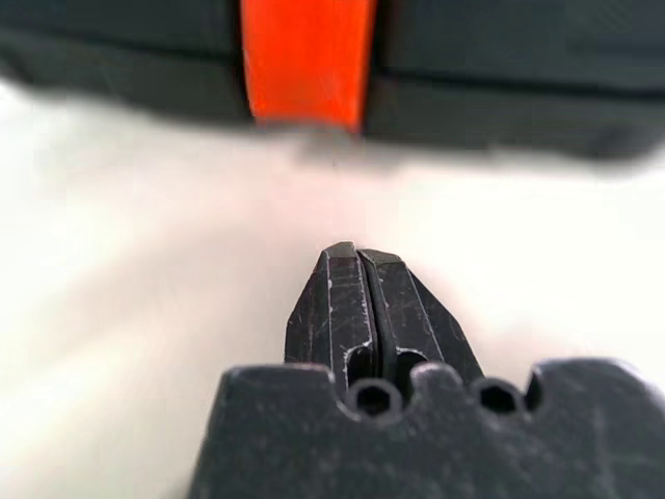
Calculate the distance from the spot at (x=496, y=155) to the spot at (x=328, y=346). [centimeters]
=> 8.8
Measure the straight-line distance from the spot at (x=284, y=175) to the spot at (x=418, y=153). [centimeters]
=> 4.0
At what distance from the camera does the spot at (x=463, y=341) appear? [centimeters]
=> 6.4
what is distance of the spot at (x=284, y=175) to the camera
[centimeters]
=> 11.5
